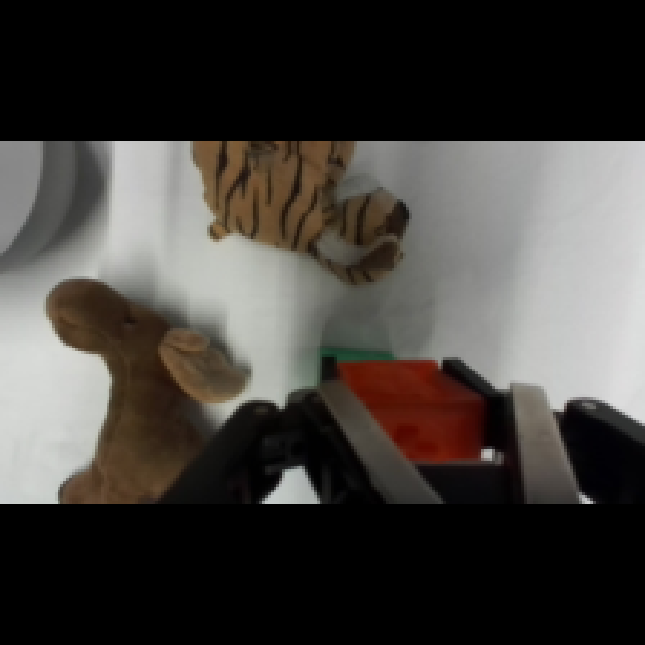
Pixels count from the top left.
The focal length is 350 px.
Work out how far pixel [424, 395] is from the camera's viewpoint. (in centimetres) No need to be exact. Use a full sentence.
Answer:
Looking through the camera, pixel [424, 395] is about 12 cm away.
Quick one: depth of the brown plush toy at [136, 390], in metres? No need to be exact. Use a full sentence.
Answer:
The camera sees the brown plush toy at [136, 390] at a depth of 0.21 m.
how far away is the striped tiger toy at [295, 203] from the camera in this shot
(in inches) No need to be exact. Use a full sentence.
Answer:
From the lens, the striped tiger toy at [295, 203] is about 7 in away.
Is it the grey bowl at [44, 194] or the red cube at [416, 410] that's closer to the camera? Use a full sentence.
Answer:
In this photo, of the grey bowl at [44, 194] and the red cube at [416, 410], the one closer to the camera is the red cube.
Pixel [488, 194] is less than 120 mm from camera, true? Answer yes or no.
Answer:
no
